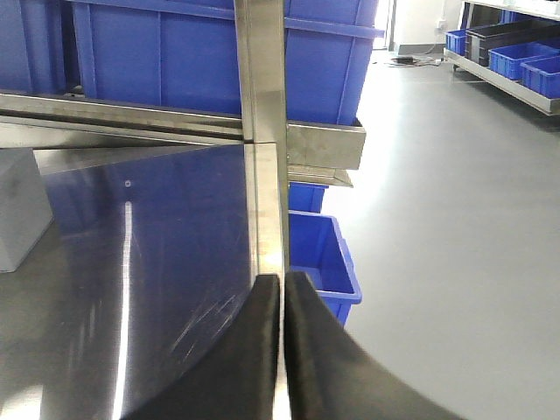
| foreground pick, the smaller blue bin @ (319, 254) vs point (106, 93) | point (106, 93) |
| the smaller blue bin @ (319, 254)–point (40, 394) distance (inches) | 40.0 |
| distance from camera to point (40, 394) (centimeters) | 26.4 |
